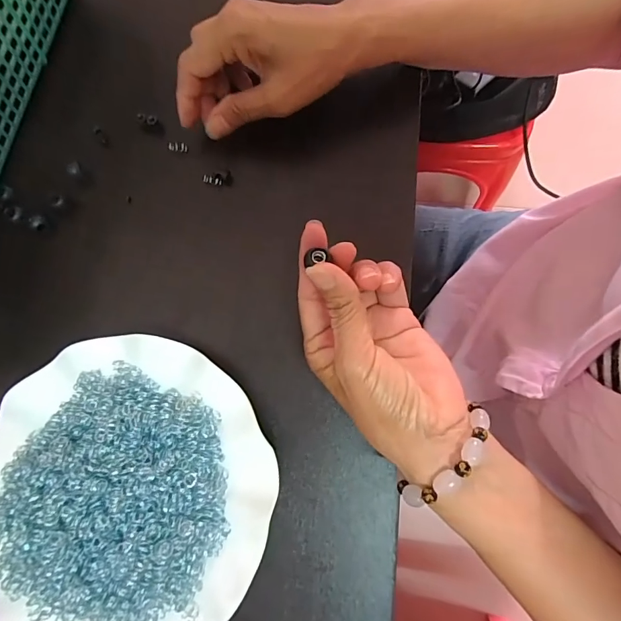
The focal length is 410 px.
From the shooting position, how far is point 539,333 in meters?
0.295

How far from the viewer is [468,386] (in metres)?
0.343

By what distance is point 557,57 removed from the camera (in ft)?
0.983

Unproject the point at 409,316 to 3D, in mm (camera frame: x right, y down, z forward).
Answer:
(61, 3, 251)

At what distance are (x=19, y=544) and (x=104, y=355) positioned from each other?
0.115 m

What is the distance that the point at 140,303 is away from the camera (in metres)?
0.300

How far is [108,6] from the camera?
0.451m

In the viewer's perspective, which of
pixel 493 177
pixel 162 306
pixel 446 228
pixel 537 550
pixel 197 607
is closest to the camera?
pixel 537 550

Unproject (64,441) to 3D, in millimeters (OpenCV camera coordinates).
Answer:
(-150, 78, 253)

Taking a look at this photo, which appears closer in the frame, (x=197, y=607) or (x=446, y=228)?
(x=197, y=607)

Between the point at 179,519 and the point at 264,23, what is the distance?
0.306 metres

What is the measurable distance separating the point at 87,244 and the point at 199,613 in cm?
25.6

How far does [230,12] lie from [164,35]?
0.339 metres

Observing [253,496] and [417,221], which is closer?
[253,496]

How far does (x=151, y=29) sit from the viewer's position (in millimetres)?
487

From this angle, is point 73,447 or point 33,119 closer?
point 73,447

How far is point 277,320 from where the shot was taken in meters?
0.295

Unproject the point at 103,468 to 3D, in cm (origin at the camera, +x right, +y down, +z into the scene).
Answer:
(-12.2, 9.2, 24.7)

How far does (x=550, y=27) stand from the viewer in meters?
0.274

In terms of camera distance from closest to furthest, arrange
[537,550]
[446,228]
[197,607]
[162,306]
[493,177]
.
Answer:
[537,550], [197,607], [162,306], [446,228], [493,177]

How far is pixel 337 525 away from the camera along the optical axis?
0.266m

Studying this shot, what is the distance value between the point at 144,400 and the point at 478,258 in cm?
30.1

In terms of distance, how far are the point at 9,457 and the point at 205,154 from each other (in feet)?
0.809
